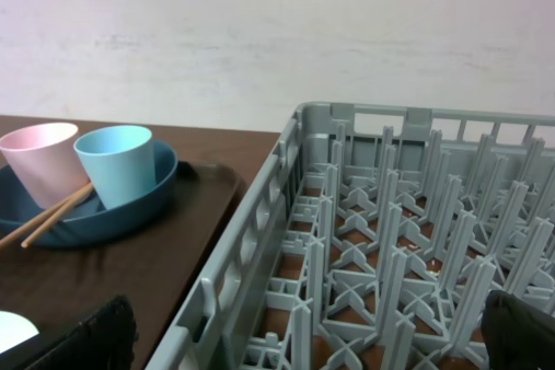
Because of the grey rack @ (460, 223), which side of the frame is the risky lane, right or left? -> Right
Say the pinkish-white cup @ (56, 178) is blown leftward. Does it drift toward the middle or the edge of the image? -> The edge
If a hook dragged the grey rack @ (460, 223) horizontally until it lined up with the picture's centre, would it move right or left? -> Left
